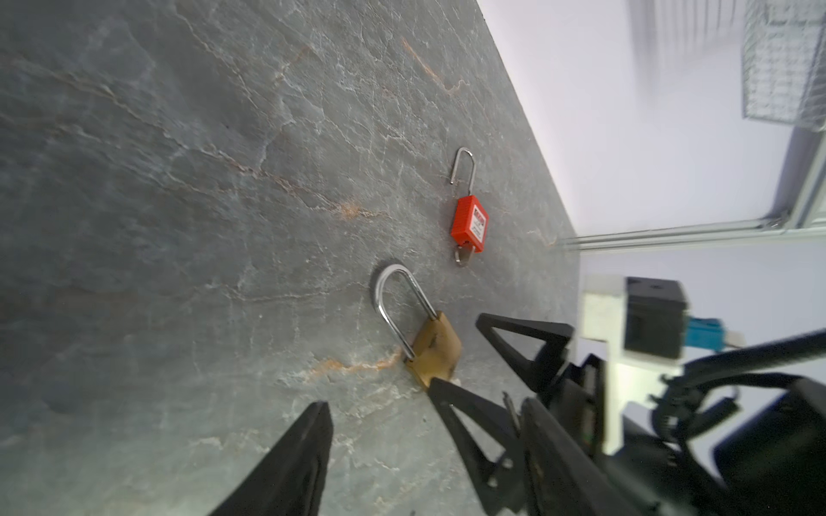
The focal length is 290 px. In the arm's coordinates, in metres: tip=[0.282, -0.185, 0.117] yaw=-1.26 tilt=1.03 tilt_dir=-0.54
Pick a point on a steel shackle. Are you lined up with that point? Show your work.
Steel shackle: pixel (397, 267)
Spot straight below the gripper: (267, 372)
Error right in the image ≈ 0.099 m
Error up in the image ≈ 0.060 m
Image right, in the arm's axes = (cos(yaw), sin(yaw)) = (cos(-1.26), sin(-1.26)) = (0.306, -0.952)
Image up, in the arm's axes = (-sin(yaw), cos(yaw)) = (0.952, 0.306)
Move = error right · image right + error up · image up = 0.099 · (0.306, -0.952) + 0.060 · (0.952, 0.306) = (0.087, -0.076) m
Target = tip + move = (0.282, -0.185) + (0.087, -0.076) = (0.369, -0.261) m
Distance to move = √(0.087² + (-0.076)²) = 0.116 m
Lined up (within 0.02 m)? 0.116 ≥ 0.02, so no
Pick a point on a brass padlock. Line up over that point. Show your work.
Brass padlock: pixel (431, 359)
Spot straight below the gripper: (267, 372)
Error right in the image ≈ 0.129 m
Error up in the image ≈ -0.012 m (measured parallel to the ground, though from here the point appears above the landing spot)
Image right, in the arm's axes = (cos(yaw), sin(yaw)) = (cos(-1.26), sin(-1.26)) = (0.306, -0.952)
Image up, in the arm's axes = (-sin(yaw), cos(yaw)) = (0.952, 0.306)
Move = error right · image right + error up · image up = 0.129 · (0.306, -0.952) + (-0.012) · (0.952, 0.306) = (0.028, -0.126) m
Target = tip + move = (0.282, -0.185) + (0.028, -0.126) = (0.310, -0.311) m
Distance to move = √(0.028² + (-0.126)²) = 0.129 m
Lined up before moving (within 0.02 m)? 0.129 ≥ 0.02, so no
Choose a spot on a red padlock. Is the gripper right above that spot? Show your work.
Red padlock: pixel (469, 231)
Spot straight below the gripper: (267, 372)
Error right in the image ≈ 0.183 m
Error up in the image ≈ 0.098 m
Image right, in the arm's axes = (cos(yaw), sin(yaw)) = (cos(-1.26), sin(-1.26)) = (0.306, -0.952)
Image up, in the arm's axes = (-sin(yaw), cos(yaw)) = (0.952, 0.306)
Move = error right · image right + error up · image up = 0.183 · (0.306, -0.952) + 0.098 · (0.952, 0.306) = (0.149, -0.144) m
Target = tip + move = (0.282, -0.185) + (0.149, -0.144) = (0.431, -0.329) m
Distance to move = √(0.149² + (-0.144)²) = 0.207 m
Lined up (within 0.02 m)? 0.207 ≥ 0.02, so no
